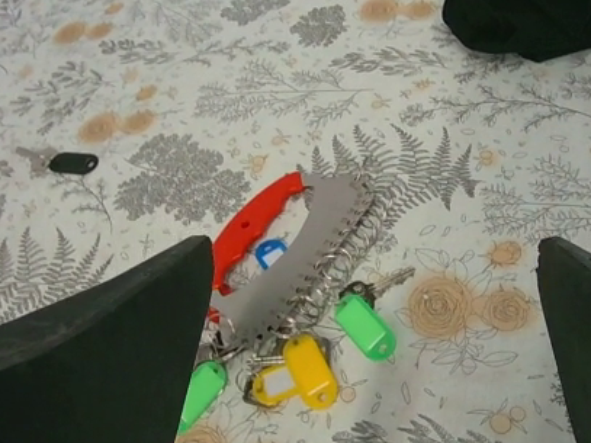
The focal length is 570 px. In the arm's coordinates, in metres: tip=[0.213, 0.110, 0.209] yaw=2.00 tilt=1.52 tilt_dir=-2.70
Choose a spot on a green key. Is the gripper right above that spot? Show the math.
Green key: at (363, 326)
Going straight down, the gripper lands at: (453, 436)
Offset right in the image: about -0.050 m
Offset up in the image: about 0.066 m
Image right, in the arm's axes = (cos(yaw), sin(yaw)) = (cos(2.00), sin(2.00)) = (-0.416, 0.909)
Image up, in the arm's axes = (-sin(yaw), cos(yaw)) = (-0.909, -0.416)
Move = offset right * image right + offset up * image up = -0.050 * (-0.416, 0.909) + 0.066 * (-0.909, -0.416) = (-0.039, -0.073) m
Target = tip + move = (0.213, 0.110) + (-0.039, -0.073) = (0.174, 0.037) m
Length of the move = sqrt((-0.039)^2 + (-0.073)^2) = 0.083 m
Lined up (within 0.02 m)? 0.083 >= 0.02, so no
